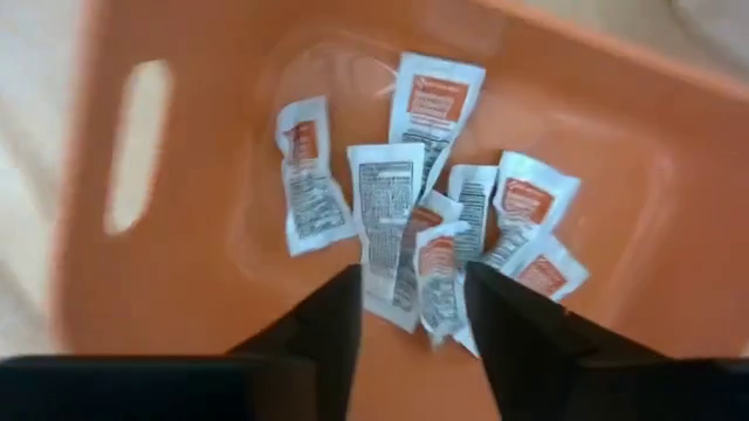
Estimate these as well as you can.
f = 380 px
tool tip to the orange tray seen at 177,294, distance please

approx. 3.4 inches

